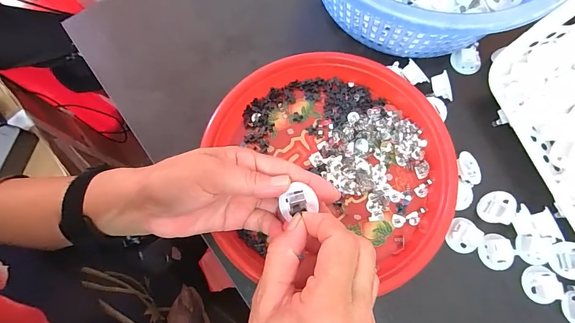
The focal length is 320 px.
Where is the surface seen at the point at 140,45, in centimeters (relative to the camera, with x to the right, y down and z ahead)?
(-17.4, -13.7, 37.6)

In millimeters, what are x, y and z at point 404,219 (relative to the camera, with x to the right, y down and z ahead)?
(114, 56, 308)

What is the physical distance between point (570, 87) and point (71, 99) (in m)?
1.09

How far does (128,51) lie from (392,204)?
1.123ft

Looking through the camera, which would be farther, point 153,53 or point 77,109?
point 77,109

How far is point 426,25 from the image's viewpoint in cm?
26.0

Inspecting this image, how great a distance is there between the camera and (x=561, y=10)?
0.881 ft

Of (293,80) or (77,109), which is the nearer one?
(293,80)

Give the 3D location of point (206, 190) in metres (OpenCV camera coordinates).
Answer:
(-0.057, 0.021, 0.224)

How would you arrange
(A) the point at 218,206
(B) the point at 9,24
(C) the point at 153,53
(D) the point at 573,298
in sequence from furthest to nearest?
1. (B) the point at 9,24
2. (C) the point at 153,53
3. (D) the point at 573,298
4. (A) the point at 218,206

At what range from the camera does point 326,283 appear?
168 millimetres

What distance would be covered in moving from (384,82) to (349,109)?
48 millimetres

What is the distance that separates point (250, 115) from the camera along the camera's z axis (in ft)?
1.12

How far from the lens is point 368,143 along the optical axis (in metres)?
0.33

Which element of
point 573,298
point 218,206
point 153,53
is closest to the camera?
point 218,206

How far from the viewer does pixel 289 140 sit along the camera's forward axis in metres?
0.34

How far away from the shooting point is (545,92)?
0.981ft

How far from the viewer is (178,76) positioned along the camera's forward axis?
36.5cm

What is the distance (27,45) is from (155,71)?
453 mm

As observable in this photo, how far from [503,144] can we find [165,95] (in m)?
0.39

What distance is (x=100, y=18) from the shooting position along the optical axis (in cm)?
38.5

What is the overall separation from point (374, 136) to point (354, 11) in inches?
4.89

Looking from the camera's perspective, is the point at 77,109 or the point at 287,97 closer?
the point at 287,97
